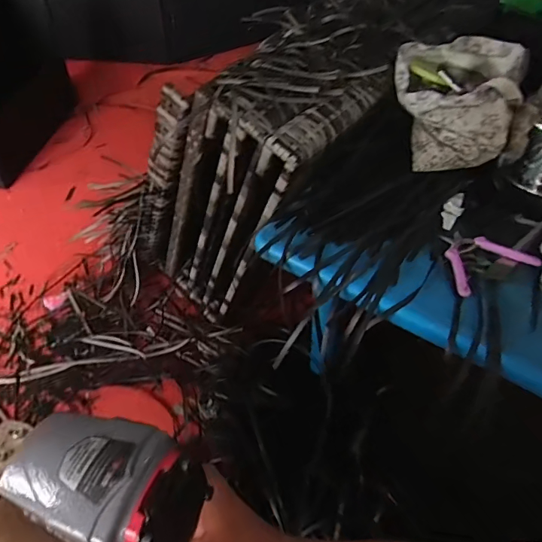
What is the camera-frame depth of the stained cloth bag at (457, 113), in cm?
82.3
